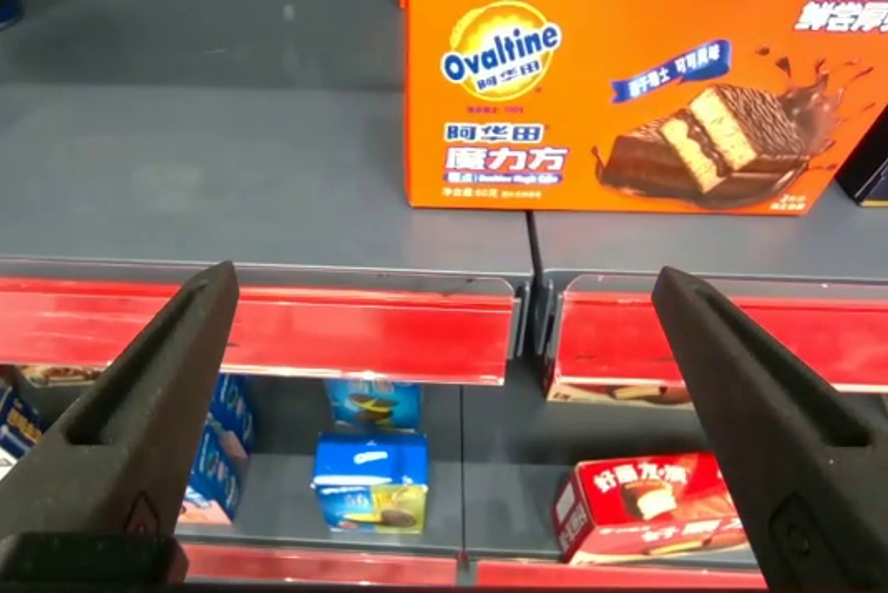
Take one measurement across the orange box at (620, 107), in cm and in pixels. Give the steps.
Physical size ≈ 18.4 cm
Edge pixels: (405, 107), (885, 107)
Apparent size = 885 - 405 = 480 px
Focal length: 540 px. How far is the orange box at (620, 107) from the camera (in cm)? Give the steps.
Distance = focal length · physical size / apparent size = 540 · 18.4 / 480 = 20.7 cm
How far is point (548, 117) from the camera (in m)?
0.21
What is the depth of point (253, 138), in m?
0.29
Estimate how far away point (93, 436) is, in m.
0.08
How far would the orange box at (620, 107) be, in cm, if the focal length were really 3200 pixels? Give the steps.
Distance = focal length · physical size / apparent size = 3200 · 18.4 / 480 = 122.7 cm
